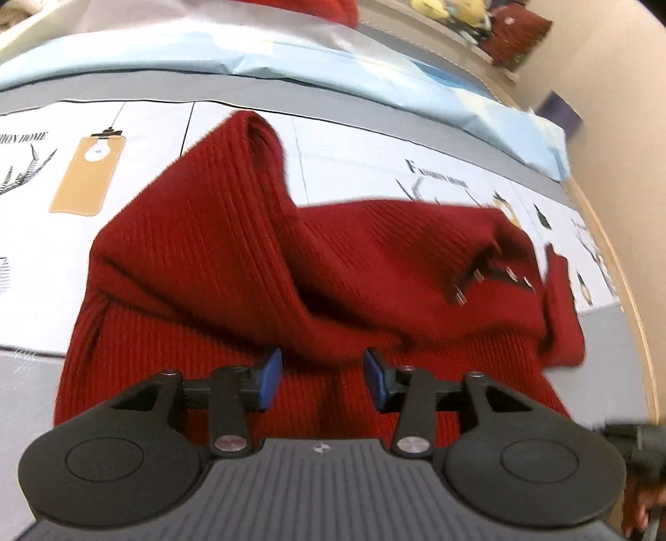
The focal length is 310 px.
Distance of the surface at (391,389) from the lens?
Approximately 96 mm.
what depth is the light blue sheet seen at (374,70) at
Around 517 mm.
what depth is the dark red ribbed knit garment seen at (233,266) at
About 150 mm.
